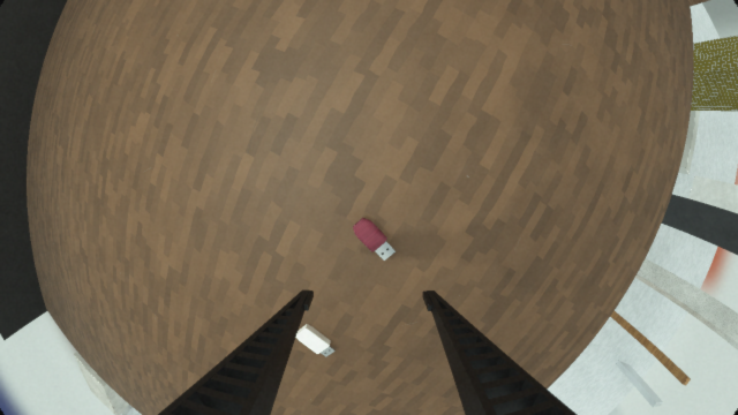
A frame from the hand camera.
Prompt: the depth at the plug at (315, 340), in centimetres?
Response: roughly 22.2 centimetres

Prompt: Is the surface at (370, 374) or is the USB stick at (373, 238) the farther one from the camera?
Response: the surface at (370, 374)

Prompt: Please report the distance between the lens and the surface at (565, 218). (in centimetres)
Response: roughly 19.7 centimetres

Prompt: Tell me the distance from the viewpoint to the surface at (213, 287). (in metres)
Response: roughly 0.225 metres

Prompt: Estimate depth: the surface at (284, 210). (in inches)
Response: roughly 8.0 inches

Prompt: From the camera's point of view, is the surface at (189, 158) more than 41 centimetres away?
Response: no

